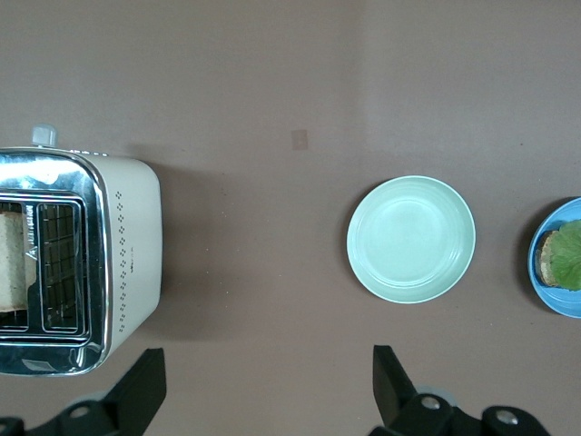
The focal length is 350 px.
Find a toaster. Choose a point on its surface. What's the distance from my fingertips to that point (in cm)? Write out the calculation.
Where the fingertips would meet: at (271, 355), depth ≈ 16.4 cm
Toaster: at (127, 244), depth ≈ 41.3 cm
Forward = object depth - fingertip depth = 41.3 - 16.4 = 24.9 cm
Right of the fingertips ≈ -18.5 cm
Down from the fingertips ≈ -3.5 cm
Total distance = √(forward² + right² + down²) = √(24.9² + (-18.5)² + (-3.5)²) = 31.2 cm
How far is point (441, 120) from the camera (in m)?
0.54
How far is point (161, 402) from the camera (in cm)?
14.2
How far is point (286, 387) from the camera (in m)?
0.59
